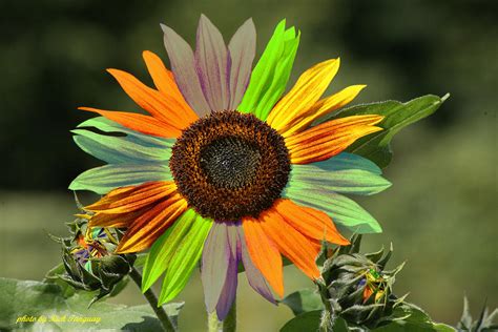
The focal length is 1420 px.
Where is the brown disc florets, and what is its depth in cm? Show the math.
Position in the image: (230, 165)
Edge pixels: (169, 163), (289, 168)
Span in pixels = sqrt((289 - 169)^2 + (168 - 163)^2) = 120 px
Physical span: about 5.5 cm
Depth = focal length * physical span / span in pixels = 1420 * 5.5 / 120 = 65.1 cm
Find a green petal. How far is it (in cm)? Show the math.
Position in the image: (119, 177)
Edge pixels: (70, 183), (169, 170)
Span in pixels = sqrt((169 - 70)^2 + (183 - 170)^2) = 100 px
Physical span: about 4.5 cm
Depth = focal length * physical span / span in pixels = 1420 * 4.5 / 100 = 63.9 cm
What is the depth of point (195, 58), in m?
0.657
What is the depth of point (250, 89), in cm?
65.5
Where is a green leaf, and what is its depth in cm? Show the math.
Position in the image: (389, 124)
Edge pixels: (347, 149), (449, 95)
Span in pixels = sqrt((449 - 347)^2 + (149 - 95)^2) = 115 px
Physical span: about 5.5 cm
Depth = focal length * physical span / span in pixels = 1420 * 5.5 / 115 = 67.9 cm
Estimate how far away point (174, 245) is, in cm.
63.5
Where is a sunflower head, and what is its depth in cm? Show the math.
Position in the image: (227, 164)
Edge pixels: (69, 186), (378, 129)
Span in pixels = sqrt((378 - 69)^2 + (186 - 129)^2) = 314 px
Physical span: about 14.3 cm
Depth = focal length * physical span / span in pixels = 1420 * 14.3 / 314 = 64.7 cm
